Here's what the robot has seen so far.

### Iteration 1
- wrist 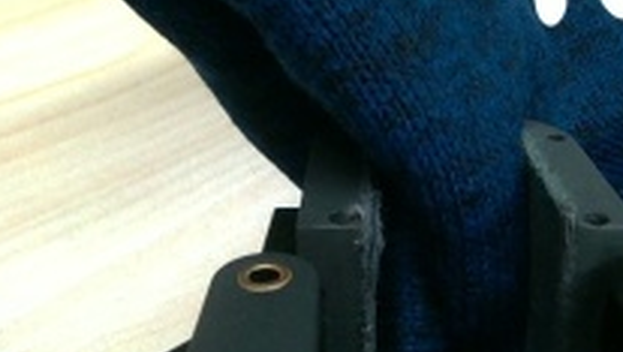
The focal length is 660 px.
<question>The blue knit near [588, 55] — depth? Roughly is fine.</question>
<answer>11 cm.</answer>
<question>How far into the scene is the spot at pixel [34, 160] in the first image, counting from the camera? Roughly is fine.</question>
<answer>25 cm.</answer>
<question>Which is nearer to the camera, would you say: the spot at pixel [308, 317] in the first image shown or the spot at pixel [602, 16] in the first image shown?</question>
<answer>The spot at pixel [308, 317] in the first image shown.</answer>

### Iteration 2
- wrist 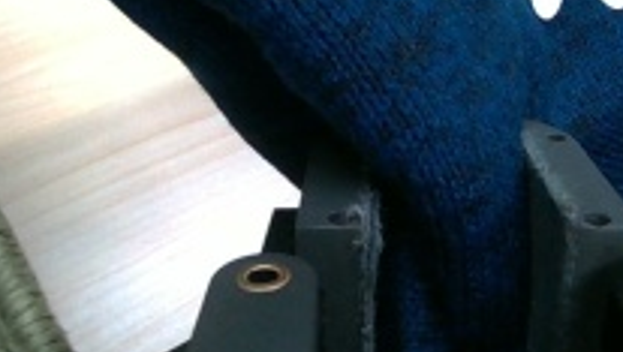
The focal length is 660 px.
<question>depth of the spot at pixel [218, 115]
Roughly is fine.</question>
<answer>33 cm.</answer>
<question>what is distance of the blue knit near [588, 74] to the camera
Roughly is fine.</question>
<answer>11 cm.</answer>
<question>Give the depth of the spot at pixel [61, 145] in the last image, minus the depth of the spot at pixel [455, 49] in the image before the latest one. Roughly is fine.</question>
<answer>23 cm.</answer>
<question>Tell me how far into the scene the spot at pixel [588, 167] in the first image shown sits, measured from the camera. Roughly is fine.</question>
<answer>8 cm.</answer>
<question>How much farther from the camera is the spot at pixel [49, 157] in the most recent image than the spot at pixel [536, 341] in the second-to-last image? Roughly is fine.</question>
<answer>23 cm.</answer>
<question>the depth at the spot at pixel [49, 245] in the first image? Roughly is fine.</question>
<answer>23 cm.</answer>
